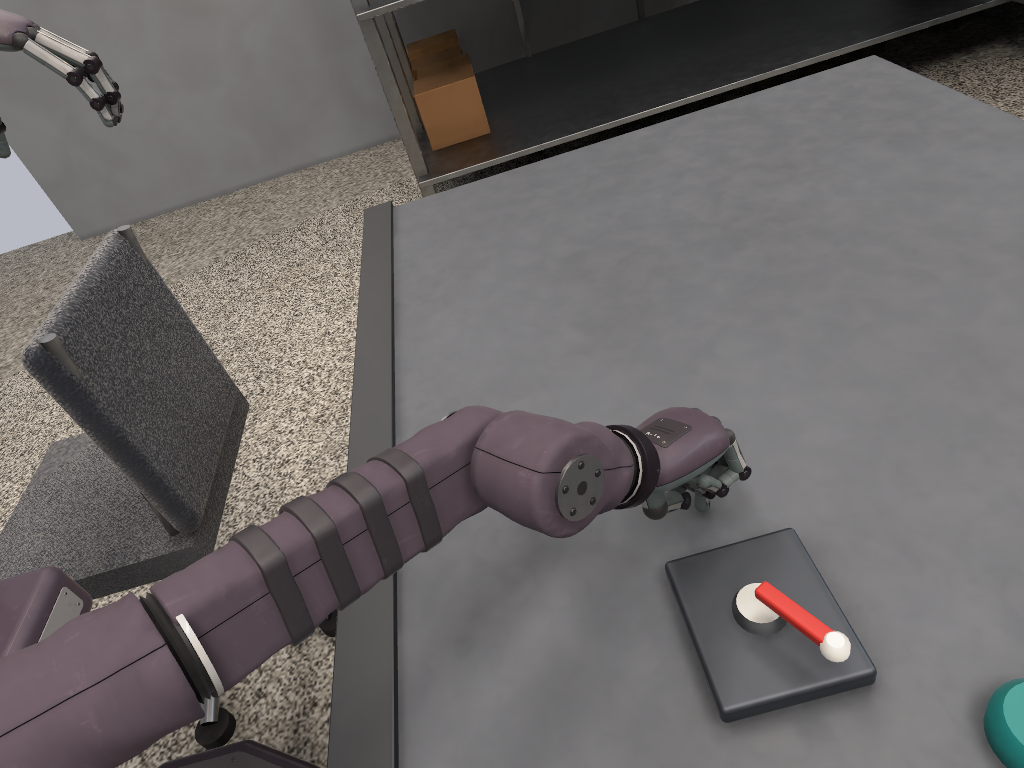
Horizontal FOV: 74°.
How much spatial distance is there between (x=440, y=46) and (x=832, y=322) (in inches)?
129.63

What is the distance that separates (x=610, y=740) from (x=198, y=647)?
12.90 inches

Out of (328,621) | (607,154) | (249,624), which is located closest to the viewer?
(249,624)

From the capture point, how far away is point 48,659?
1.157 ft

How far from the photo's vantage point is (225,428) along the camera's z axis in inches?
55.74

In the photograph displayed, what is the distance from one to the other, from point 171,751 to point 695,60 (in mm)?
3168

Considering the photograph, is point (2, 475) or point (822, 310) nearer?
point (822, 310)

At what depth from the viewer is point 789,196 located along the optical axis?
1.059m

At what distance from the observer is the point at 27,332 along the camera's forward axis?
344.3 centimetres

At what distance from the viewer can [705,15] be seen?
352.5 cm

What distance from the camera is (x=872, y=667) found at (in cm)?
50.6

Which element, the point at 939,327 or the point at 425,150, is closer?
the point at 939,327

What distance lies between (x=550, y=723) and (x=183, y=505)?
87.8cm

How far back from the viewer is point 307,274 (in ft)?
10.191

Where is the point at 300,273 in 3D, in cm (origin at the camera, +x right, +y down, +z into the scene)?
(-96.7, -50.5, 313.3)

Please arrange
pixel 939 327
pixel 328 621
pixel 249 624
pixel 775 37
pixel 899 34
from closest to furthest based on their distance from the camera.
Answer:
pixel 249 624 < pixel 939 327 < pixel 328 621 < pixel 899 34 < pixel 775 37

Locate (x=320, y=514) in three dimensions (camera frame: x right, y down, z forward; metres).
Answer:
(-0.118, 0.081, 0.423)

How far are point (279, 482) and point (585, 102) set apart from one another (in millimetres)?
2093

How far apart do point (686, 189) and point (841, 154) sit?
0.248 m

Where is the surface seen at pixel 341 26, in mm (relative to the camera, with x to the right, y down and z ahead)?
(-940, -1970, 3774)

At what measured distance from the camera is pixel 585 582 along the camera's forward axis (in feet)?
2.119

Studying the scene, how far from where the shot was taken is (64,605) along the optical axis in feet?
2.485

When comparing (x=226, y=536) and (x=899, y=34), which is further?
(x=899, y=34)
